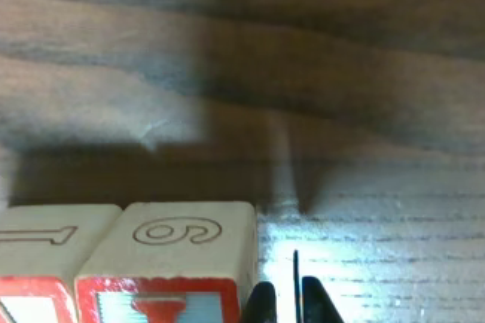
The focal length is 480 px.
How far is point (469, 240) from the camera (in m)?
0.112
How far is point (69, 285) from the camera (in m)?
0.086
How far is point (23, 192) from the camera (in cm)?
11.3
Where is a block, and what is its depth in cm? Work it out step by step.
Location: (167, 274)
Opposite edges: (79, 304), (240, 304)
Span in the image = 240 − 79 = 161 px
Actual span ≈ 2.9 cm
Distance from the camera = focal length × actual span ÷ span in the image = 480 × 2.9 ÷ 161 = 8.6 cm
